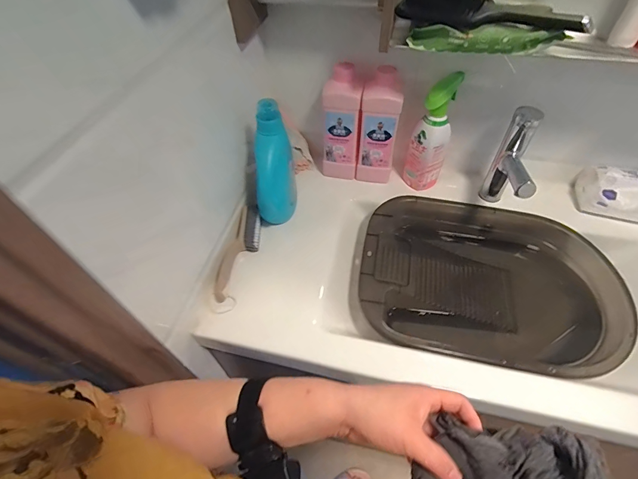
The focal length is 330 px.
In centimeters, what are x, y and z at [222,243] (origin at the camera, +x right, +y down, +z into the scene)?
(-18.1, 0.7, 63.4)

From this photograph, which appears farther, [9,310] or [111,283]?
[111,283]

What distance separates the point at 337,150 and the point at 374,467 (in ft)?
3.663

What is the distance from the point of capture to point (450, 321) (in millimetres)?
641

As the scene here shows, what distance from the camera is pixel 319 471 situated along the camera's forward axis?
1.215 meters

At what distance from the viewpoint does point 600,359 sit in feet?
1.814

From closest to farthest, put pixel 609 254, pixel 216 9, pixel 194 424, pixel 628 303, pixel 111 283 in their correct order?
pixel 194 424 < pixel 111 283 < pixel 216 9 < pixel 628 303 < pixel 609 254

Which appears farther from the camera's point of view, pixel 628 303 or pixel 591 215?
pixel 591 215

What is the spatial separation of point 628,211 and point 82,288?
0.922m

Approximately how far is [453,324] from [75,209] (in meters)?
0.617

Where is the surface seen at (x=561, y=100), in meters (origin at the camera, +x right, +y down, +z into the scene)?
(0.495, -0.285, 0.683)

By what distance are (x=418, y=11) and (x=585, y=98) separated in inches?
16.29

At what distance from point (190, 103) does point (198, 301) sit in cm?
32.3

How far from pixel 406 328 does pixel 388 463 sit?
2.719 ft

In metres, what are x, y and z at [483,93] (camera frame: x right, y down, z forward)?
(0.335, -0.296, 0.679)

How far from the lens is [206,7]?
0.482 m

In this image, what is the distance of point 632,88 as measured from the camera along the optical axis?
638 mm

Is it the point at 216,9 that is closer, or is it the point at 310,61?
the point at 216,9

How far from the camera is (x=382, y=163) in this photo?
0.739 meters

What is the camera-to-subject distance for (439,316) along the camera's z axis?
639 millimetres

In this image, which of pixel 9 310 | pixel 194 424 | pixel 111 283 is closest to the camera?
pixel 9 310

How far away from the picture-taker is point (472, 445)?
11.53 inches

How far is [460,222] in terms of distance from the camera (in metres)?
0.734
